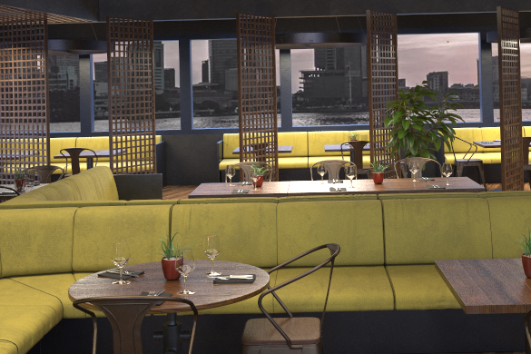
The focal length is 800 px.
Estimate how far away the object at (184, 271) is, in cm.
387.5
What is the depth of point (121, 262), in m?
4.05
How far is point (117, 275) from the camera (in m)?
4.26
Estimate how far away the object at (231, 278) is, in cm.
411.1
